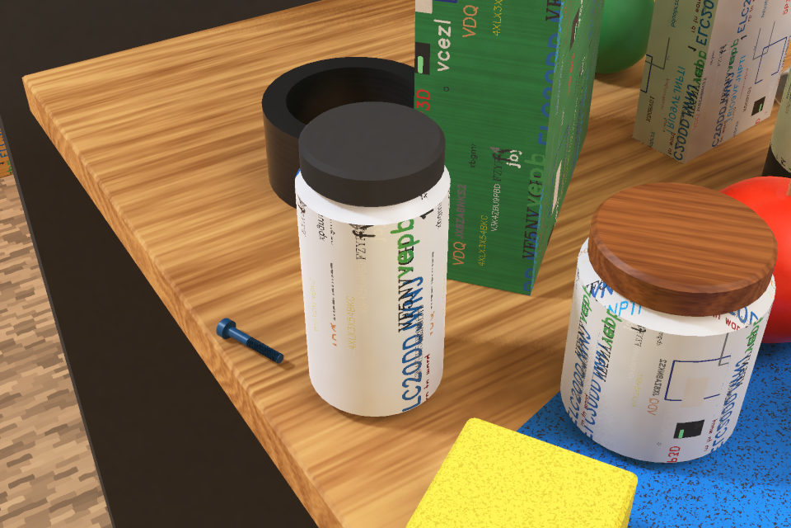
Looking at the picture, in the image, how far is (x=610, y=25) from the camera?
0.65m

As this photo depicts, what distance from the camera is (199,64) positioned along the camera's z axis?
2.313 feet

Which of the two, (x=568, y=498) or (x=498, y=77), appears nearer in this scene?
(x=568, y=498)

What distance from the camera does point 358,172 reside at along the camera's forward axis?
36.3 cm

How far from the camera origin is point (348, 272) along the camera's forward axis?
0.39 metres

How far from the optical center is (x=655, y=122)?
1.989 ft

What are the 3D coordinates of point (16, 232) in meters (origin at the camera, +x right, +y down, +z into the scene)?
(-0.765, -0.064, 2.034)

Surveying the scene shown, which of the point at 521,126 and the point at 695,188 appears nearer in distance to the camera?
the point at 695,188

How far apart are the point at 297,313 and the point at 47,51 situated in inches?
15.60

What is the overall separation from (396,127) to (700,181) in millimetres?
268

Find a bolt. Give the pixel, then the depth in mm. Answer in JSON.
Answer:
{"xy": [231, 331], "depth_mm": 477}

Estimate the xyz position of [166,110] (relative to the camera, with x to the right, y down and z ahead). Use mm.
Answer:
(-149, -99, 654)

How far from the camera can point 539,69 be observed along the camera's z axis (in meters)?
0.43

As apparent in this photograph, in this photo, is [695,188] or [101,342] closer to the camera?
[695,188]

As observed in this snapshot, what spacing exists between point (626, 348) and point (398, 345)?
9.1cm

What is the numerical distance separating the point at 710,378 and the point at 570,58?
0.563 feet

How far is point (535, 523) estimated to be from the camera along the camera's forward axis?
13.75 inches

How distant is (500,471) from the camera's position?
1.206 ft
